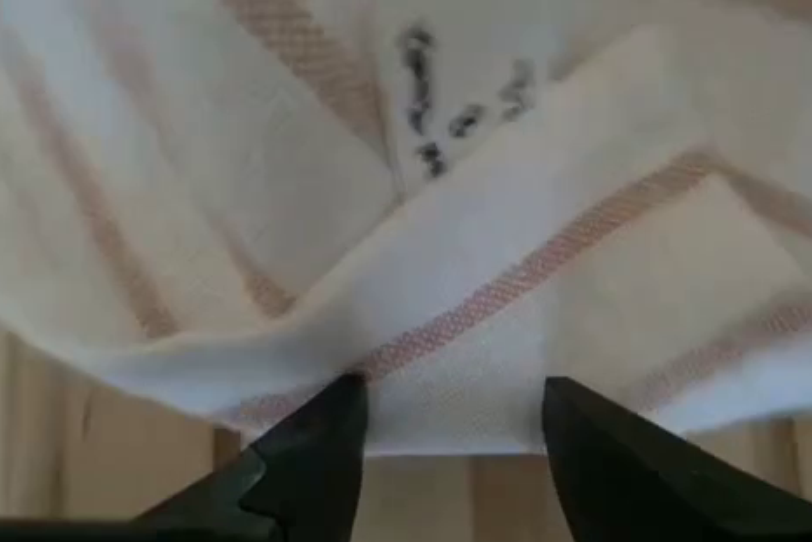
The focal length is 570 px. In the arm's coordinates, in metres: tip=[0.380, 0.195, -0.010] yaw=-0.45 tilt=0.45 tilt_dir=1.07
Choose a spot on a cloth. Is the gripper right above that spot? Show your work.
Cloth: at (467, 196)
Where the gripper would land: (463, 408)
Offset right in the image ≈ 0.001 m
Offset up in the image ≈ 0.040 m
Image right, in the arm's axes = (cos(yaw), sin(yaw)) = (cos(-0.45), sin(-0.45)) = (0.900, -0.435)
Image up, in the arm's axes = (-sin(yaw), cos(yaw)) = (0.435, 0.900)
Move = offset right × image right + offset up × image up = 0.001 × (0.900, -0.435) + 0.040 × (0.435, 0.900) = (0.018, 0.036) m
New position = tip + move = (0.380, 0.195) + (0.018, 0.036) = (0.398, 0.231) m
Distance to move = √(0.018² + 0.036²) = 0.040 m
Lined up (within 0.02 m)? 0.040 ≥ 0.02, so no
